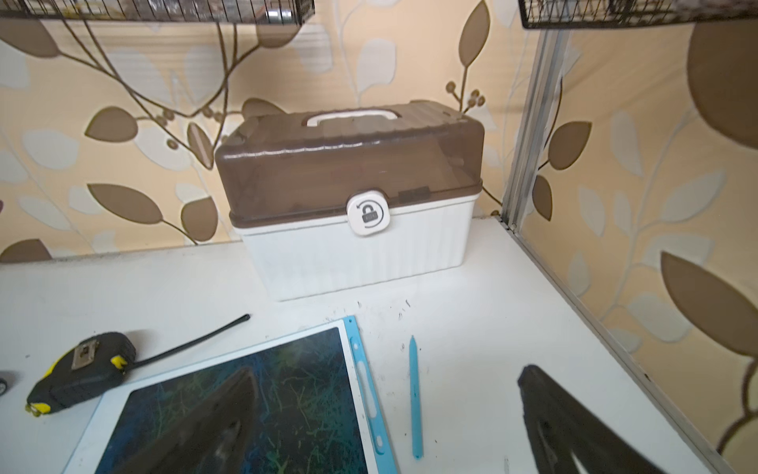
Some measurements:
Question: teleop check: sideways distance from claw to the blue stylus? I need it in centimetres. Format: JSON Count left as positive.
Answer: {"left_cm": -3.4}

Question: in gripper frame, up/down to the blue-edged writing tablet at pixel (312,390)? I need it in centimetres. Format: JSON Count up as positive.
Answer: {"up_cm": -18.1}

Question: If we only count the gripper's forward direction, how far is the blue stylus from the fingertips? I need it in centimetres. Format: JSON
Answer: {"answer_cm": 11.6}

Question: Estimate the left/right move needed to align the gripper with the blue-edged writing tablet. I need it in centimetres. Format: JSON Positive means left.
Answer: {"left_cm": 7.6}

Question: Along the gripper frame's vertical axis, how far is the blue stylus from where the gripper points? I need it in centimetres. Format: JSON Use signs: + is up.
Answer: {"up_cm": -17.6}

